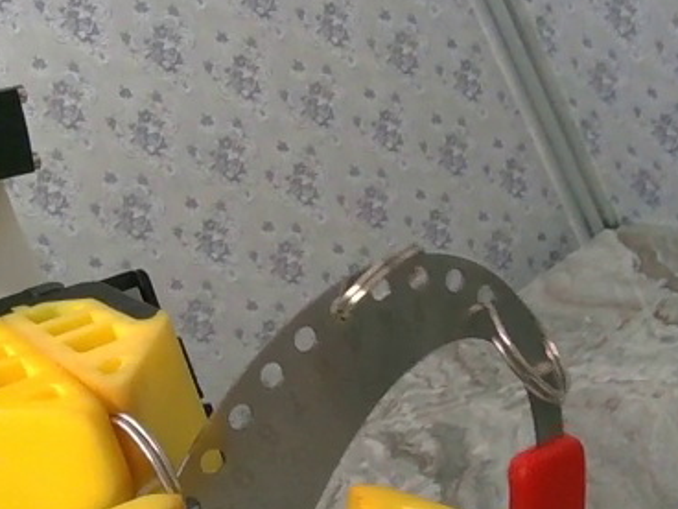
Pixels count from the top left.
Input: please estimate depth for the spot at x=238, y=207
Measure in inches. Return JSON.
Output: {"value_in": 30.1}
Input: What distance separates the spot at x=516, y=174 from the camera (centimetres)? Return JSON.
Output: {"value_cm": 88.9}
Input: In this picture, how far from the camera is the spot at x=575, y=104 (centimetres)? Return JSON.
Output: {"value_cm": 85.4}
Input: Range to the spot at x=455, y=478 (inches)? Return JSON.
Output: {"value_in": 23.7}
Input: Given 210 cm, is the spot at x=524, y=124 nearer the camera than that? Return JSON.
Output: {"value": true}
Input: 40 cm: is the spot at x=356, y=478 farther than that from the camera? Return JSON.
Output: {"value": true}
